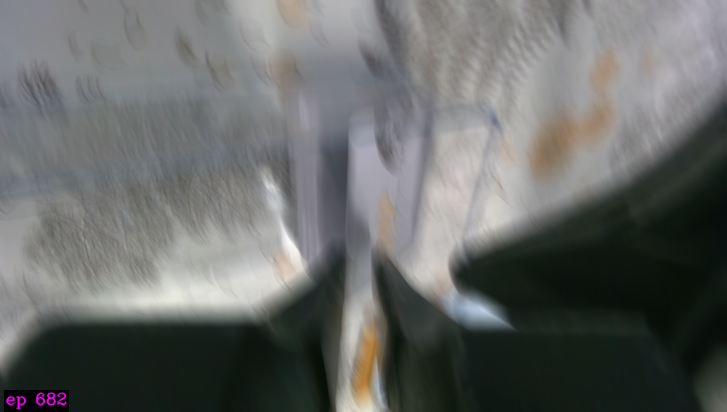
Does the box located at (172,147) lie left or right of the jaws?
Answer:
left
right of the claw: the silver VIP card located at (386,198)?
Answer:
yes
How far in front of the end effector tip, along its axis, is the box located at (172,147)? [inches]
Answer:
about 1.2 inches
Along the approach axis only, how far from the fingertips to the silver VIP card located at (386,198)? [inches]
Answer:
about 0.5 inches
